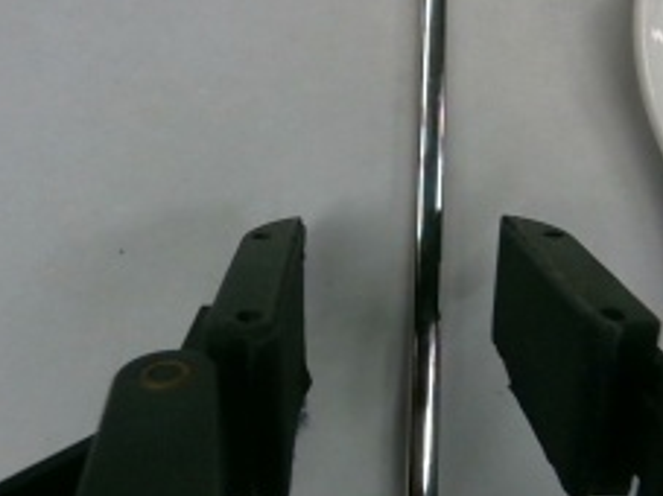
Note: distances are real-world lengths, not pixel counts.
Next, the distance between point 658,383 and point 594,290. No need to be exact.

13mm.

Point 594,290 or point 7,211: which one is nearer the camera?

Point 594,290.

Give me the depth of point 252,369. No need to be exact.

69mm.

From this vantage point, how far off is point 243,161? No need to be exact.

117mm.

How far is point 7,211 to point 92,115? No need to be exact.

24mm.

How far is point 92,115 from me, looking through this camera? No need to be exact.

115mm.

How far away does point 518,421 sit from the point where this was shot? No need to be exact.

125mm.

